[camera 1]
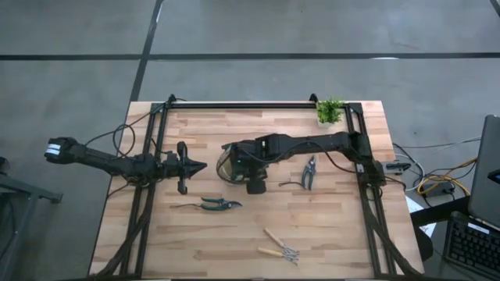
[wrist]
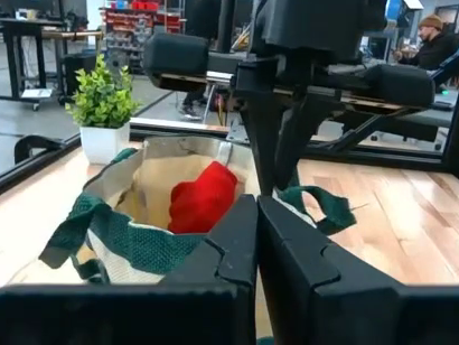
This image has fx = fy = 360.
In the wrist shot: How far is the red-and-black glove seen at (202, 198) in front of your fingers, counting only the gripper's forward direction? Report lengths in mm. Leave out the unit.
164
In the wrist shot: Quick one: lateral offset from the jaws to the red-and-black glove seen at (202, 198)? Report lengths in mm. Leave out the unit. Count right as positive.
-28
